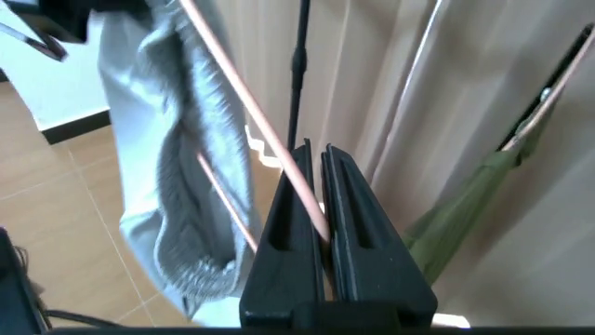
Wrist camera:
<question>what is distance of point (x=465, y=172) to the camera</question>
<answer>71.6 cm</answer>
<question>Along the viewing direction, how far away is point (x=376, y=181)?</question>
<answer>97.3 cm</answer>
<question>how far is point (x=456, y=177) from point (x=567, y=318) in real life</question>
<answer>42.5 cm</answer>
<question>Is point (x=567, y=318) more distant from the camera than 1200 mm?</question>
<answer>No</answer>
